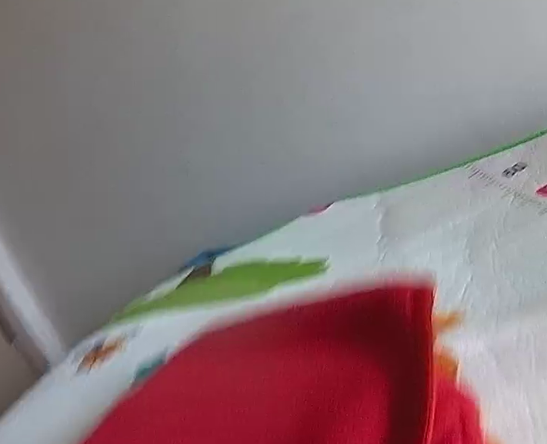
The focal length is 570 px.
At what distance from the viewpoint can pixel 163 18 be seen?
0.948 metres

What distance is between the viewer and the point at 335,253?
0.675m

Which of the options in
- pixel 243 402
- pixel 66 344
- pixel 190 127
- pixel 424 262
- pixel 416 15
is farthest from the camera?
pixel 66 344

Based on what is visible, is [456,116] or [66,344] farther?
[66,344]

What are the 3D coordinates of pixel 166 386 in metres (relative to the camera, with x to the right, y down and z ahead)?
(-0.061, 0.090, 0.305)

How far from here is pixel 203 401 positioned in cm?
27.4

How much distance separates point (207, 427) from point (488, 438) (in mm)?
145

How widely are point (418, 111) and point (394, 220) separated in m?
0.225

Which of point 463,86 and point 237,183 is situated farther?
point 237,183

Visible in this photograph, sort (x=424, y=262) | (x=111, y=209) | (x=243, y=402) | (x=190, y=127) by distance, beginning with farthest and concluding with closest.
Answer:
(x=111, y=209), (x=190, y=127), (x=424, y=262), (x=243, y=402)

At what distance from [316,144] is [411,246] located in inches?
14.47

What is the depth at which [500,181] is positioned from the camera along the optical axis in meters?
0.670

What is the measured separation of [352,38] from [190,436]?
72.0cm

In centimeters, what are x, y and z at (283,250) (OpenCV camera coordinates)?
(1.3, 3.7, 73.9)

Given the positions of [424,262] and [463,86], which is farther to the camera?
[463,86]

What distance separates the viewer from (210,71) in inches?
37.76

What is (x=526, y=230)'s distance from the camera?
1.716ft

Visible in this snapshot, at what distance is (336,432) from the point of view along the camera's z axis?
0.217 m

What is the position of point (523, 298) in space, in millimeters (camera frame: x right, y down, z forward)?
(188, 52, 398)

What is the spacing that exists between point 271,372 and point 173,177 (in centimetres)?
85.2

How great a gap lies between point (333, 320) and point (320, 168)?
0.709 metres

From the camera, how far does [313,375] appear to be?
0.822 feet

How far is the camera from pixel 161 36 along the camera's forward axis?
3.159ft
